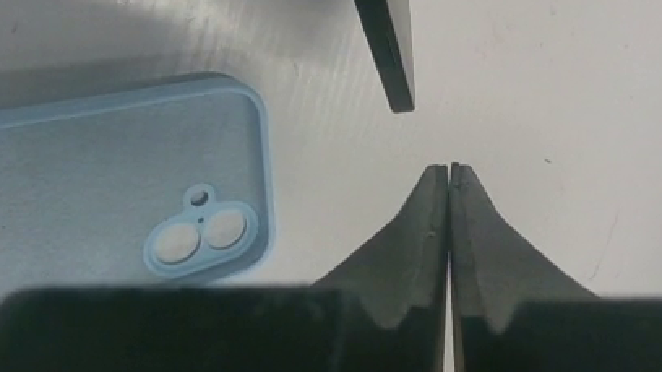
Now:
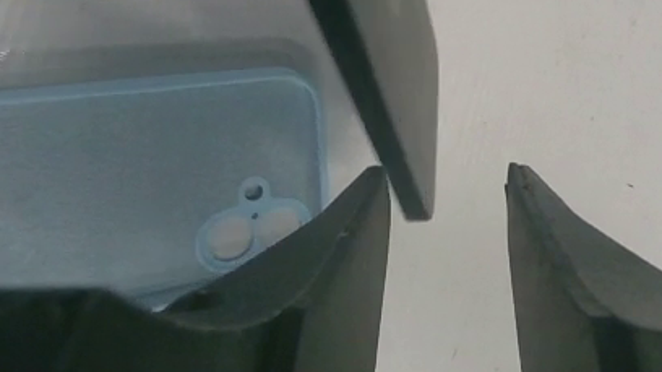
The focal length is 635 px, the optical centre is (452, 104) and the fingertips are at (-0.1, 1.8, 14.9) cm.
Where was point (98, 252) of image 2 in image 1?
[44, 269]
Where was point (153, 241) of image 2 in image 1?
[100, 253]
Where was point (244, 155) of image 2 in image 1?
[188, 164]
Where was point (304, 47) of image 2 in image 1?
[245, 57]
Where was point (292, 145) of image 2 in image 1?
[236, 151]
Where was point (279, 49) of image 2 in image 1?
[221, 60]
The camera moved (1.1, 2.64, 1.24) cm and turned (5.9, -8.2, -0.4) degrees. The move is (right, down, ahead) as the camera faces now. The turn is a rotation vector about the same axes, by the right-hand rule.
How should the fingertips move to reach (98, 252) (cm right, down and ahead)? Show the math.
In image 1: (44, 269)
Lens distortion: small
Without the rotation = (44, 269) rotated by (-5.9, 8.2, 0.4) degrees = (151, 323)
Disparity in y = 323 - 252 = 71 px
Pixels from centre = 323 - 104 = 219 px
Depth = (focal length × move down - pixels from centre × move ahead) / disparity = (635 × 2.64 - 219 × 1.24) / 71 = (1676.4 - 271.56) / 71 = 1404.84 / 71 = 19.8 cm
Right of the camera = (x - centre x) × depth / focal length = (98 - 452) × 19.8 / 635 = -11.0 cm
Down from the camera = (y - centre y) × depth / focal length = (252 - 104) × 19.8 / 635 = 4.6 cm
Offset = (right, down, depth) - fingertips = (-11.0, 4.6, 19.8) - (-0.1, 1.8, 14.9) = (-10.9, 2.8, 4.9) cm
If I closed now, would that point be between the fingertips? no
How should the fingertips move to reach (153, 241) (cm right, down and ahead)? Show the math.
In image 1: (100, 253)
Lens distortion: small
Without the rotation = (100, 253) rotated by (-5.9, 8.2, 0.4) degrees = (202, 310)
Disparity in y = 310 - 241 = 69 px
Pixels from centre = 310 - 104 = 206 px
Depth = (focal length × move down - pixels from centre × move ahead) / disparity = (635 × 2.64 - 206 × 1.24) / 69 = (1676.4 - 255.44) / 69 = 1420.96 / 69 = 20.6 cm
Right of the camera = (x - centre x) × depth / focal length = (153 - 452) × 20.6 / 635 = -9.7 cm
Down from the camera = (y - centre y) × depth / focal length = (241 - 104) × 20.6 / 635 = 4.4 cm
Offset = (right, down, depth) - fingertips = (-9.7, 4.4, 20.6) - (-0.1, 1.8, 14.9) = (-9.6, 2.6, 5.7) cm
If I closed now, would that point be between the fingertips? no
